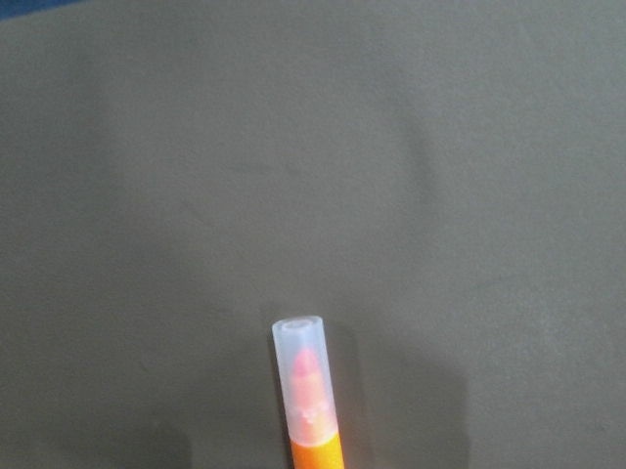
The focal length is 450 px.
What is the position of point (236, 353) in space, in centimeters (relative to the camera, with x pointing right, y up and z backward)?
(-2.5, -3.8, -14.7)

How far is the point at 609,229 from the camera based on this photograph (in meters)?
0.14

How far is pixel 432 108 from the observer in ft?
0.46

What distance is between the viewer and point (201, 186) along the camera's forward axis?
14.2 centimetres

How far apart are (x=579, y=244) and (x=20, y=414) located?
7.45 inches

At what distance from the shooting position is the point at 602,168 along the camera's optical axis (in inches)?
5.64

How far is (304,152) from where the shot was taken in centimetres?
14.1

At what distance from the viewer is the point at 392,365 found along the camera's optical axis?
148 millimetres

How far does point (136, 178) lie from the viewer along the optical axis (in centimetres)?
14.1

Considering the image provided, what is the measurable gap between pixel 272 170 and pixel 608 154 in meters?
0.11

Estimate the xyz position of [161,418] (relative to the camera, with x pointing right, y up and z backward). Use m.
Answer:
(-0.050, -0.059, -0.149)

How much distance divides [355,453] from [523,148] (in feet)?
0.37

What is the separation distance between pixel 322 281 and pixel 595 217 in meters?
0.09

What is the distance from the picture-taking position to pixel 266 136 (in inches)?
5.55

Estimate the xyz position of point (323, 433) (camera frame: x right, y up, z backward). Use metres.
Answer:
(0.003, -0.059, -0.137)

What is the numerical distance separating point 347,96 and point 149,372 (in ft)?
0.35

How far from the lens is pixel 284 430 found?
150 millimetres

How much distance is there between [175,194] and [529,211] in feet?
0.37
